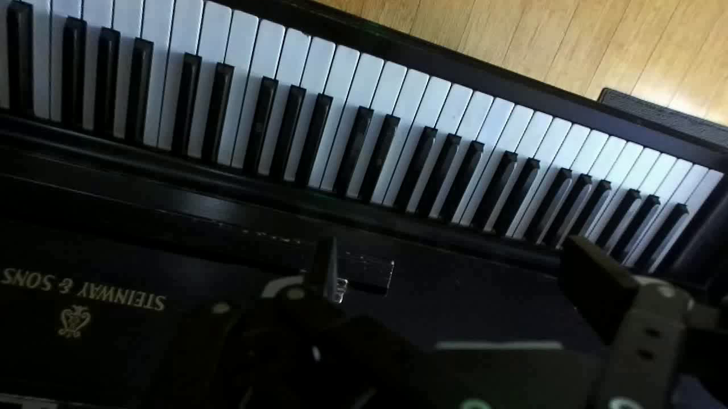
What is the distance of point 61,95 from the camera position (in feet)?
1.248

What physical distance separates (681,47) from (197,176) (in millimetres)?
1369

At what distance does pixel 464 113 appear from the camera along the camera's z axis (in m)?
0.427

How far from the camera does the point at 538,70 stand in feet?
3.826

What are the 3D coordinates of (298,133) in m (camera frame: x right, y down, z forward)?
(-0.068, -0.073, 0.417)

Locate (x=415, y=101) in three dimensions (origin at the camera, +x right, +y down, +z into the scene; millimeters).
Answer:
(49, -104, 416)

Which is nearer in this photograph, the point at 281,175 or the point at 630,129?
the point at 281,175

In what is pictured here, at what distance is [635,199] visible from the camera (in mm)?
480

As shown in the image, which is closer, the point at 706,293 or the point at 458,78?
the point at 458,78

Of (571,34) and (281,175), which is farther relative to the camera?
(571,34)

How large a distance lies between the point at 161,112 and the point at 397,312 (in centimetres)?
29.1

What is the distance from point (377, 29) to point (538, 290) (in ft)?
1.078

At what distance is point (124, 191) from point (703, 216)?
0.648m

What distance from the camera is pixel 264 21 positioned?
1.220 feet

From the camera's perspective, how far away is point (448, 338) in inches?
15.04

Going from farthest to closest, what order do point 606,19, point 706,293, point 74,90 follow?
point 606,19, point 706,293, point 74,90

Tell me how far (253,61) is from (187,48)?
0.058 meters

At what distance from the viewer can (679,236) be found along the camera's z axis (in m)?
0.522

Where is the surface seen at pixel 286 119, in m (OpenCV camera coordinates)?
(-0.078, -0.085, 0.408)

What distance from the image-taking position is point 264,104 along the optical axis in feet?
1.307

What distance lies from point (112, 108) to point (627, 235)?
583mm

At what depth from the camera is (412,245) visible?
443 mm

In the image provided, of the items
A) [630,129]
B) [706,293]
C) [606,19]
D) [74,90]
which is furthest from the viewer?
[606,19]
